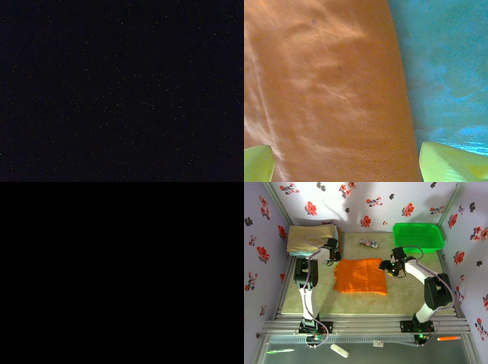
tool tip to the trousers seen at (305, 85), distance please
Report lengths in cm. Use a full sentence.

The distance separating the trousers seen at (305, 85) from the fingertips is 9.7 cm.

